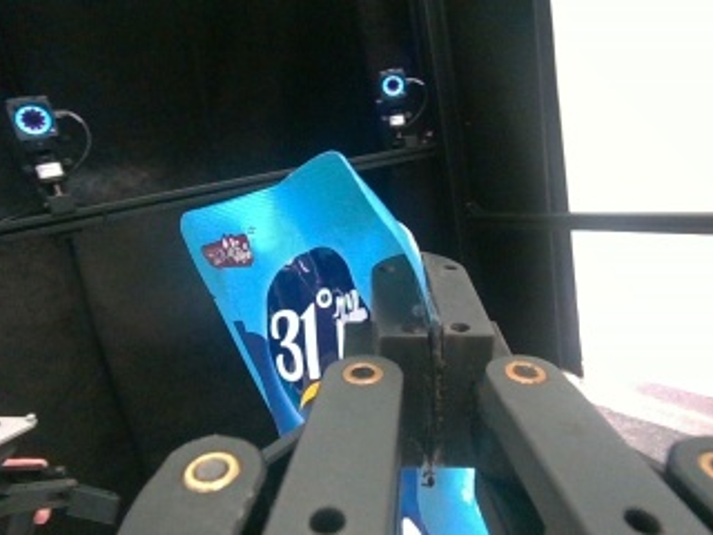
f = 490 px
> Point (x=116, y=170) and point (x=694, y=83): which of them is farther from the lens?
point (x=694, y=83)
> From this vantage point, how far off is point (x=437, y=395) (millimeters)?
80 mm
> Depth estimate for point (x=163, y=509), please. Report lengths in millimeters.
51 mm
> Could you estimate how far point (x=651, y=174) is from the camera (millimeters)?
1504 mm
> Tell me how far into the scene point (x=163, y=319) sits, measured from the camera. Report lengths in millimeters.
1219 mm
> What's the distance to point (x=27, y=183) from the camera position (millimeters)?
1040 mm
